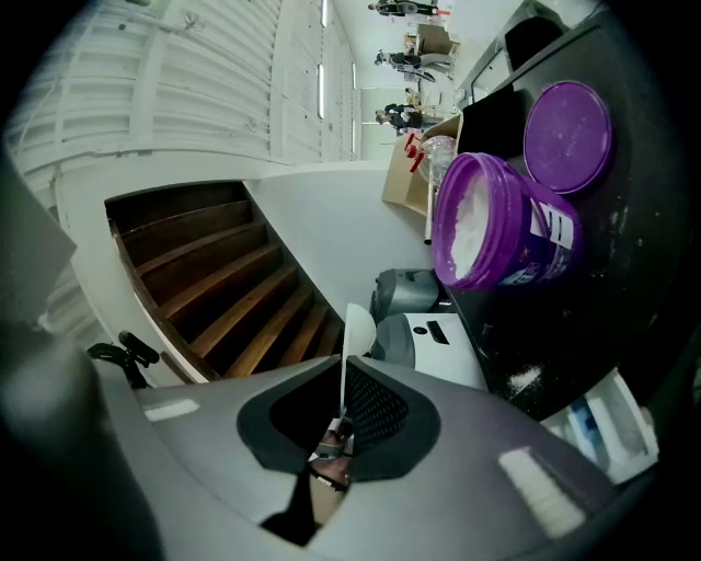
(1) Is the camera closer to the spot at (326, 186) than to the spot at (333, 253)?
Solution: Yes
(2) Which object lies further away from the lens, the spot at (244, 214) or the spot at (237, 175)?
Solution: The spot at (244, 214)
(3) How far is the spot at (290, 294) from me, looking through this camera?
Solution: 5 feet
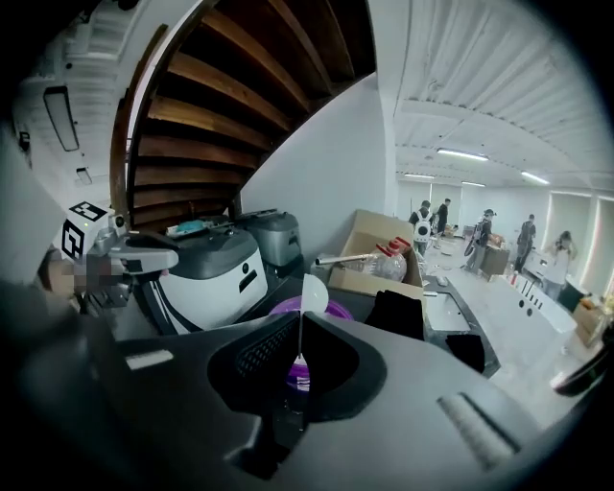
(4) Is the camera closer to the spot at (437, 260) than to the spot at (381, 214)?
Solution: No
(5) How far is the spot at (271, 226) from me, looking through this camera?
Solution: 4 feet
